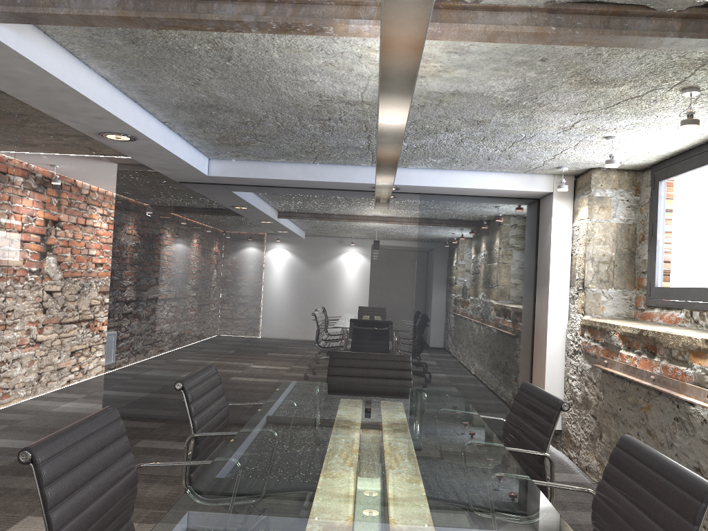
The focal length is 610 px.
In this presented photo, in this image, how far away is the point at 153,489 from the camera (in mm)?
3498

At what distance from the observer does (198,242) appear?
5.21m

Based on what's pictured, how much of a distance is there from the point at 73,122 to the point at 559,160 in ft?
10.0

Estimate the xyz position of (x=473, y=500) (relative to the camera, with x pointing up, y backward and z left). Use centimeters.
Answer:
(-59, -153, -30)

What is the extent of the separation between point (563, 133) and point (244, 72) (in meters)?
1.86

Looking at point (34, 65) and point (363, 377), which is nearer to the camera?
point (34, 65)

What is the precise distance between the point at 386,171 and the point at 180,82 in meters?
1.36

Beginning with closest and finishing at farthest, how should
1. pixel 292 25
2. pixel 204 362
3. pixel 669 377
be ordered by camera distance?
pixel 292 25 < pixel 669 377 < pixel 204 362

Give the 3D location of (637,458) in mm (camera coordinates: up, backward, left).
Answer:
(-523, -1658, -766)

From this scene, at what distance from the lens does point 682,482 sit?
56.2 inches

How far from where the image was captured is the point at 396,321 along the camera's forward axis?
5146 mm

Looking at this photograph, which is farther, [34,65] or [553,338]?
[553,338]

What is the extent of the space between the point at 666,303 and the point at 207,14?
3303 millimetres

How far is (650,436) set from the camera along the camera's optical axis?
3.26 m

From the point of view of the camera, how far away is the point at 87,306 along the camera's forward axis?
483 cm

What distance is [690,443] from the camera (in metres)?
2.85

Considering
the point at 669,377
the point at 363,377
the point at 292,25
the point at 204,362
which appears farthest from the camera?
the point at 204,362

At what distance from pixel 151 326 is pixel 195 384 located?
3.00 metres

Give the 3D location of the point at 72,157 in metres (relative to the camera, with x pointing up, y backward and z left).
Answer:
(0.79, -4.48, 2.05)

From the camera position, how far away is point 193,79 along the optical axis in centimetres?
288

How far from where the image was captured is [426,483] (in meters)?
1.65

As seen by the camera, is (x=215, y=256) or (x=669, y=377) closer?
(x=669, y=377)

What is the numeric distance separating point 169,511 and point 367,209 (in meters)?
3.98
